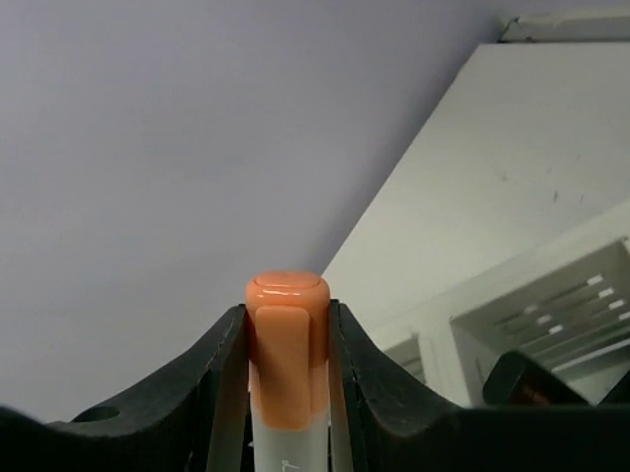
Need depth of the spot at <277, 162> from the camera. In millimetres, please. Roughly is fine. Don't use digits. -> four hundred eighty-seven millimetres
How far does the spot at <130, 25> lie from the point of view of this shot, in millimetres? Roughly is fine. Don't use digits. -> three hundred ninety-four millimetres
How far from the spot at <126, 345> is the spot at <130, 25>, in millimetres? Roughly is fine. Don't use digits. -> two hundred eighty-three millimetres
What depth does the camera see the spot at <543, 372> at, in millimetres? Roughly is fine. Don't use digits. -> one hundred ninety-five millimetres
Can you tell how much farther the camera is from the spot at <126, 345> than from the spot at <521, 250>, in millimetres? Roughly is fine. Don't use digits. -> one hundred fourteen millimetres
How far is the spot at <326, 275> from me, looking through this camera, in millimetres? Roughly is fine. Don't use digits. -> five hundred nine millimetres
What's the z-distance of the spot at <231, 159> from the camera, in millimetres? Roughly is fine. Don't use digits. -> four hundred sixty-five millimetres
